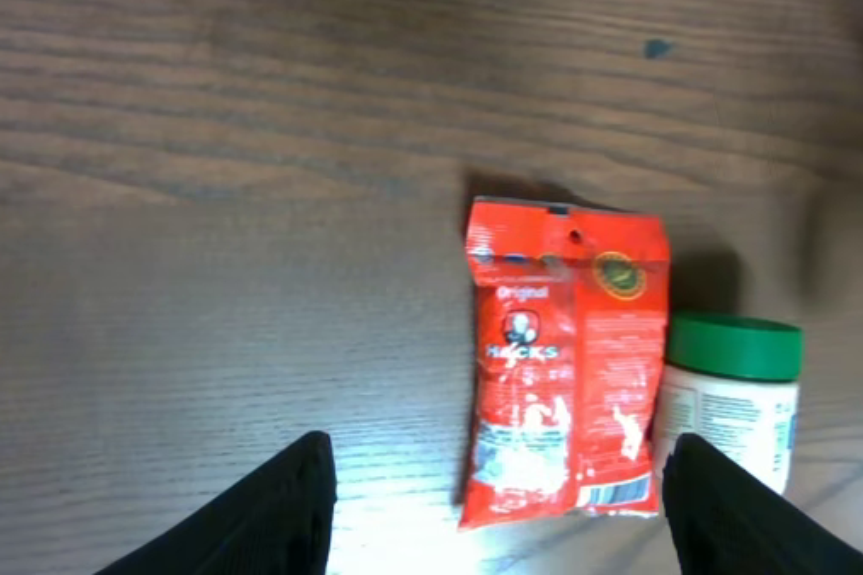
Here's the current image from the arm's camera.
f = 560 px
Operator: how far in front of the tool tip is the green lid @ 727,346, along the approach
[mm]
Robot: 145 millimeters
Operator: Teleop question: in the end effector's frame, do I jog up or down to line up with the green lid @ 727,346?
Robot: down
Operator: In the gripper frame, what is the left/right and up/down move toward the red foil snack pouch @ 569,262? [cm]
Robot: right 3.5 centimeters and down 4.3 centimeters
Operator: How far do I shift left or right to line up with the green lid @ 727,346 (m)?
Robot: right 0.108 meters
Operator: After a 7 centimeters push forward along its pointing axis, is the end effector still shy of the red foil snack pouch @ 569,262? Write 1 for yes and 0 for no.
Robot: 1
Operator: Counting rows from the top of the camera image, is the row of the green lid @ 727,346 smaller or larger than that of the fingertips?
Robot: smaller
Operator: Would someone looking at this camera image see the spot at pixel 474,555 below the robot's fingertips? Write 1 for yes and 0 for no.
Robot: 1
